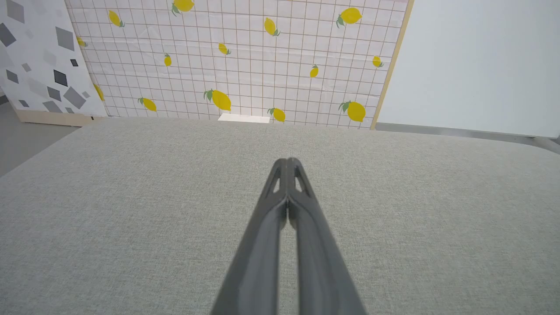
The range from the camera to the spot at 407,128 is 1.154 metres.
The spot at 44,37 is at a depth of 0.853 metres.
The distance from the camera to the spot at 124,231 is 0.228 metres.
